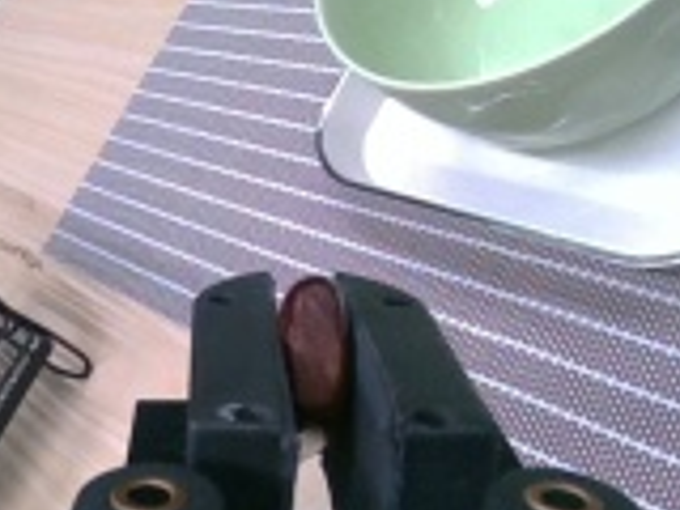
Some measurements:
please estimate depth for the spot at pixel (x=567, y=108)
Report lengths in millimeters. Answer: 243 millimeters
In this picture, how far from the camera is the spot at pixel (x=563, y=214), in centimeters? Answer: 27.8 centimeters
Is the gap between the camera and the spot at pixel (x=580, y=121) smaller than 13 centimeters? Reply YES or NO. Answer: NO
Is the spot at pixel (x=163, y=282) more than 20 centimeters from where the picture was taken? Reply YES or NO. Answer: YES
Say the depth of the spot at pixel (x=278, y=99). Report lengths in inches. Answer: 14.8 inches
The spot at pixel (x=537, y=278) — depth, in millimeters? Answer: 276 millimeters
